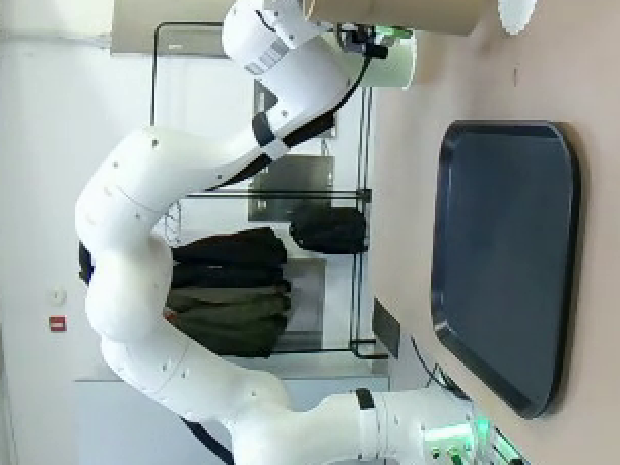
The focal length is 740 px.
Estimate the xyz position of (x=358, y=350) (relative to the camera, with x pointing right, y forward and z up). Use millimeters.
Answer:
(319, 4818, -781)

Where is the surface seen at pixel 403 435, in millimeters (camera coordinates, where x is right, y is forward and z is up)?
(144, 1117, -320)

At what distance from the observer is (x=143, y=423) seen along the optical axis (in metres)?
4.322

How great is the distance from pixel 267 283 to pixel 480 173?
3.769 m

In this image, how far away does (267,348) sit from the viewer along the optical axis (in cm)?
446.6

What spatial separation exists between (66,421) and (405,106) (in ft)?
14.102

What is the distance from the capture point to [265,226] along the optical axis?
180.19 inches

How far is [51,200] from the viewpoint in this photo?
4.521 m

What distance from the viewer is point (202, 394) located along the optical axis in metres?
1.060

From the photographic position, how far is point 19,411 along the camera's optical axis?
4665 millimetres

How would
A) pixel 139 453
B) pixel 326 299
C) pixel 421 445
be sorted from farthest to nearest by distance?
pixel 326 299 → pixel 139 453 → pixel 421 445

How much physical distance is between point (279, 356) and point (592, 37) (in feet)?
14.196

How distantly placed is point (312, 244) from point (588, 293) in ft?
12.467

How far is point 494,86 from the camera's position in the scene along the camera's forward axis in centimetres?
74.1

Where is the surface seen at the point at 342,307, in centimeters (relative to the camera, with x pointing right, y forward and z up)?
(21.6, 492.2, -50.5)

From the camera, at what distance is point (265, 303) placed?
4416 mm

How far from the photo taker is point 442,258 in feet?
2.900

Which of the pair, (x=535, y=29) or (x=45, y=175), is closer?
(x=535, y=29)

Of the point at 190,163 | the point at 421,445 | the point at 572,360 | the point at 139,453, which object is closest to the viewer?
the point at 572,360

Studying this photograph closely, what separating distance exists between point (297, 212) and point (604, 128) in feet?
12.990

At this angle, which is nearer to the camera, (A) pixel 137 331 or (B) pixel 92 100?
(A) pixel 137 331

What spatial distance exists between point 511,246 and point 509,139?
10.7cm

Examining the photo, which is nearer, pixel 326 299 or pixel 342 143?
pixel 342 143
